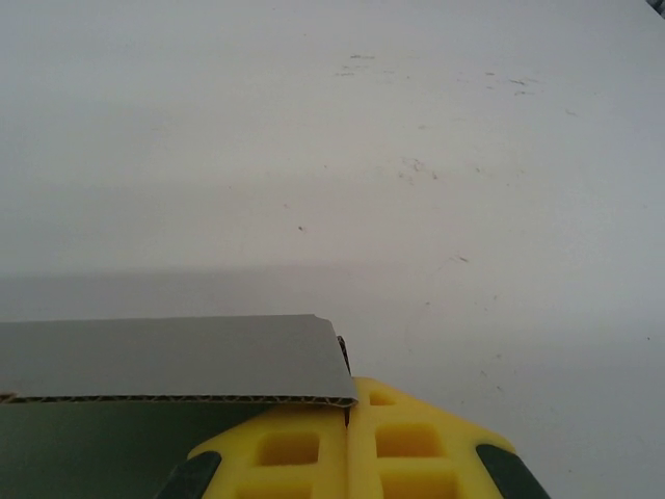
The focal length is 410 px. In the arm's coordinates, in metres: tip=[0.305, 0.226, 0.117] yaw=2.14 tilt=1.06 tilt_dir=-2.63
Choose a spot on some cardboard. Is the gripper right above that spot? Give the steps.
Cardboard: pixel (277, 359)
Spot straight below the gripper: (338, 403)
Gap right in the image ≈ -0.014 m
Gap up in the image ≈ 0.006 m
Image right, in the arm's axes = (cos(yaw), sin(yaw)) = (cos(2.14), sin(2.14)) = (-0.539, 0.842)
Image up, in the arm's axes = (-sin(yaw), cos(yaw)) = (-0.842, -0.539)
Move = gap right × image right + gap up × image up = -0.014 × (-0.539, 0.842) + 0.006 × (-0.842, -0.539) = (0.002, -0.015) m
New position = tip + move = (0.305, 0.226) + (0.002, -0.015) = (0.307, 0.211) m
Distance to move = √(0.002² + (-0.015)²) = 0.015 m
Lined up (within 0.02 m)? 0.015 < 0.02, so yes
